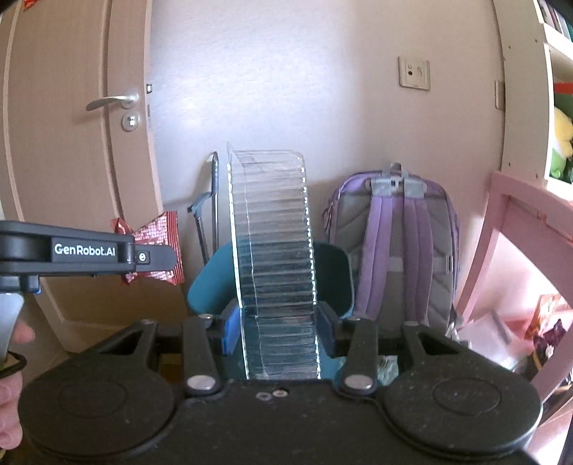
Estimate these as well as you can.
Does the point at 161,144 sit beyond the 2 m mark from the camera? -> No
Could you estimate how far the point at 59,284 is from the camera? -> Roughly 0.784 m
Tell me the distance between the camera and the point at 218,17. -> Roughly 0.516 m
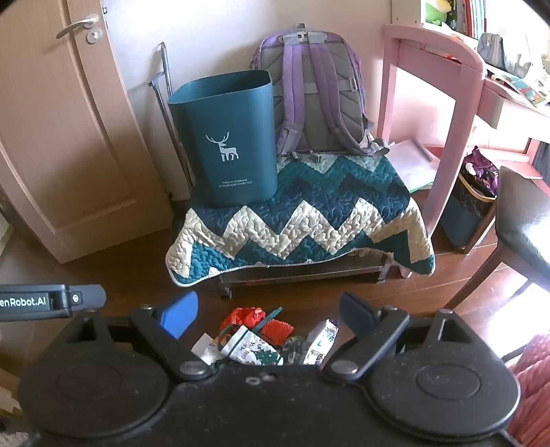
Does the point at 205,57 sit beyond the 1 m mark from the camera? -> No
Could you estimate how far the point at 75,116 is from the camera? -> Roughly 0.671 m
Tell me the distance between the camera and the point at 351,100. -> Roughly 0.684 m
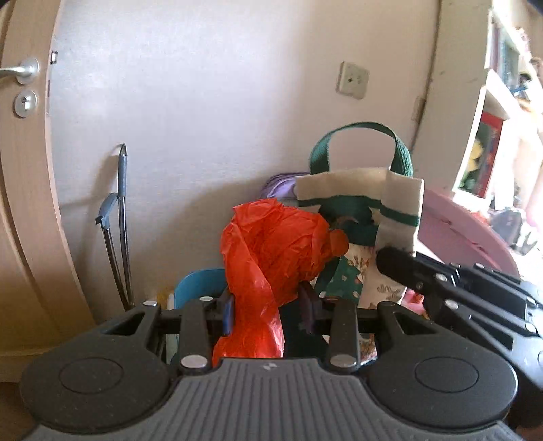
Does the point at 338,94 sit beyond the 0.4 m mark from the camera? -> Yes
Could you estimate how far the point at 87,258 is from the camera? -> Roughly 0.587 m
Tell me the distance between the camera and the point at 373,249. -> Roughly 0.161 m
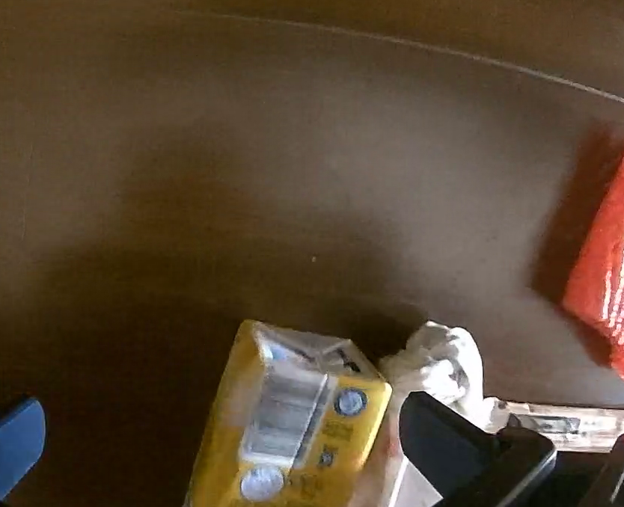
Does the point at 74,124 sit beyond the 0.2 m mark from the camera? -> No
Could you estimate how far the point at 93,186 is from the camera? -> Roughly 0.171 m
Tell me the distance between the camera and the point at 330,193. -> Roughly 0.188 m
